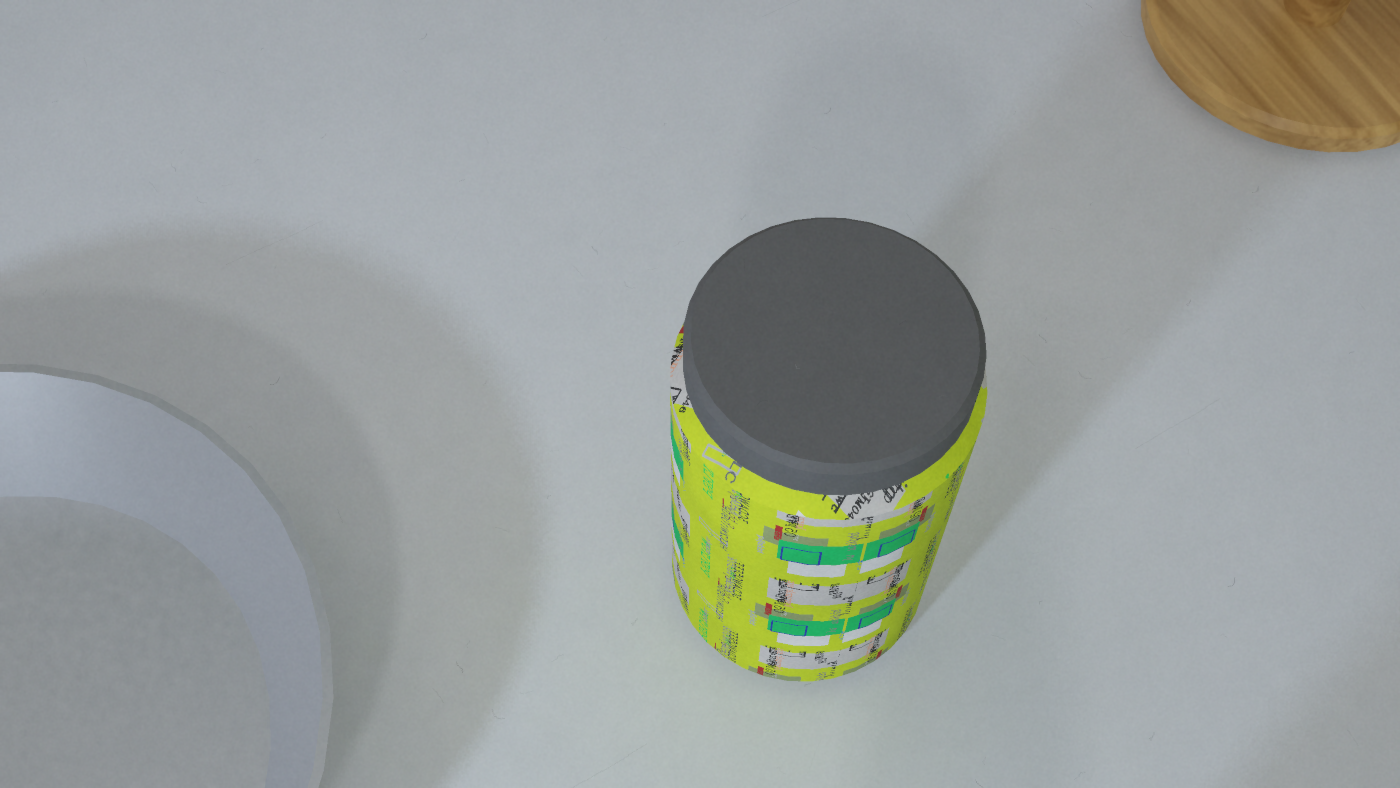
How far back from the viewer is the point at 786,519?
1.260 feet

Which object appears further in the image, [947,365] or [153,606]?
[153,606]

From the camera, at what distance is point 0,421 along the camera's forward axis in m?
0.50

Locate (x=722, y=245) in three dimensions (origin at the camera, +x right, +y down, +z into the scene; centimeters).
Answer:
(0.8, -5.5, 57.3)

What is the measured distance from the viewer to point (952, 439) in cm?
37.8

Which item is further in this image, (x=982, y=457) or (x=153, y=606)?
(x=982, y=457)

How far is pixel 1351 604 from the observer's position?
0.50 m

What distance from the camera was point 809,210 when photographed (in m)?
0.58

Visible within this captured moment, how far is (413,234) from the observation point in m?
0.57

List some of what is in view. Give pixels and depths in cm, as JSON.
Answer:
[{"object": "jar", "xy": [819, 442], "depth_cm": 36.9}]

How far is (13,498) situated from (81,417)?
4.4cm

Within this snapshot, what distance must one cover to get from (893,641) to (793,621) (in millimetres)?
57

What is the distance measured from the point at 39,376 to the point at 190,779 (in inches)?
5.39

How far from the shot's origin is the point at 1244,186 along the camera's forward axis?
59.0cm

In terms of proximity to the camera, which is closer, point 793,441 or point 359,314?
point 793,441

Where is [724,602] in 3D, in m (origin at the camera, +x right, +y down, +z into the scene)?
(0.007, 0.061, 0.449)

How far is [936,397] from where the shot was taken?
37.5 cm

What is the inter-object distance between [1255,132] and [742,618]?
0.987 feet
